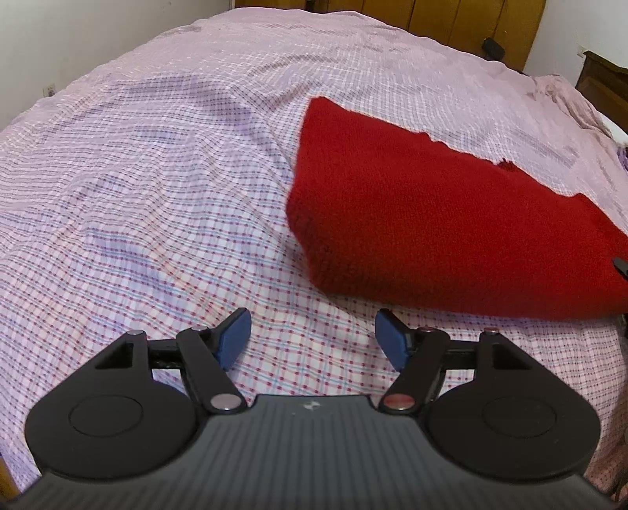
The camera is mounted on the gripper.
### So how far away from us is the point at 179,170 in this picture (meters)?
0.251 m.

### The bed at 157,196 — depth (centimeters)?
22.7 cm.

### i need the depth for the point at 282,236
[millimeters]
218 mm.

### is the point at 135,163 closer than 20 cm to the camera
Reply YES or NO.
NO.

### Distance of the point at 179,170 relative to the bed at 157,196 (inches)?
1.5 in.

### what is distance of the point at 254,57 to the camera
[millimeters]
462 mm.

